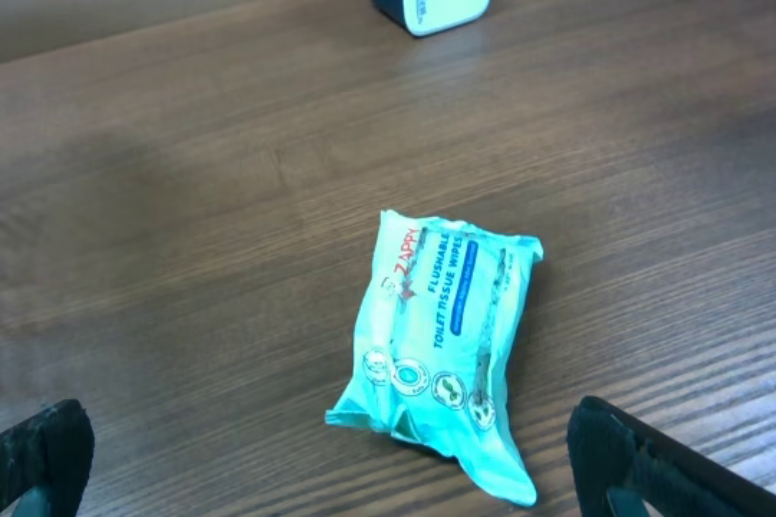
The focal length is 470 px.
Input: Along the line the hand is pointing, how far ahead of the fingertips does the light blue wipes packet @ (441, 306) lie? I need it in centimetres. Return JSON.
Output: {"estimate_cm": 9.2}
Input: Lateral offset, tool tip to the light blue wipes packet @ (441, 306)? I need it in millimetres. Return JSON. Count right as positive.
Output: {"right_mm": 45}
